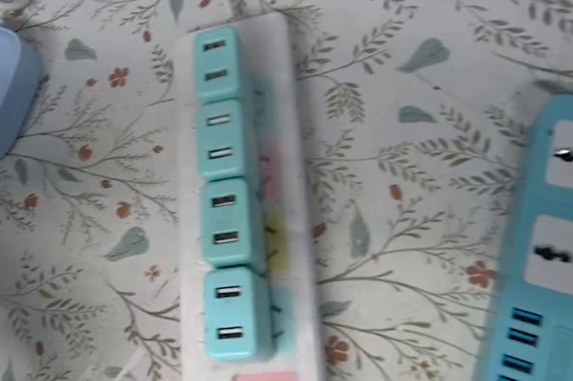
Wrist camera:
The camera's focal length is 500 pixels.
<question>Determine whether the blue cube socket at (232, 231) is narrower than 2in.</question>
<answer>Yes.</answer>
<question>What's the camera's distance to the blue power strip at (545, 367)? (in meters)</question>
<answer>0.234m.</answer>
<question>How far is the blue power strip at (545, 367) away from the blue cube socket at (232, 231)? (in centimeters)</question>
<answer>15.8cm.</answer>
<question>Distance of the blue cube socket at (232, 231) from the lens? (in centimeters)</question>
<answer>24.5cm.</answer>
